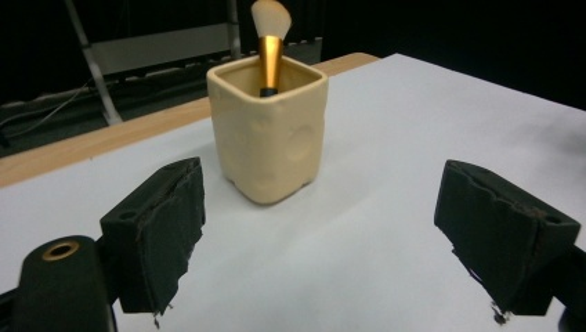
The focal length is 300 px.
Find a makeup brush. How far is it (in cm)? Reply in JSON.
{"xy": [271, 17], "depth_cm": 26.4}
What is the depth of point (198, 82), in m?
1.978
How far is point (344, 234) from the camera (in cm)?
26.2
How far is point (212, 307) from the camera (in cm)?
20.8
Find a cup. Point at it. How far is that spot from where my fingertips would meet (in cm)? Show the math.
Where the fingertips would meet: pixel (318, 186), depth: about 11.4 cm
Cup: pixel (270, 127), depth: about 22.6 cm
Forward = object depth - fingertip depth = 22.6 - 11.4 = 11.2 cm
Right of the fingertips: about -2.7 cm
Down from the fingertips: about -3.6 cm
Straight-line distance = sqrt(forward^2 + right^2 + down^2) = sqrt(11.2^2 + (-2.7)^2 + (-3.6)^2) = 12.1 cm
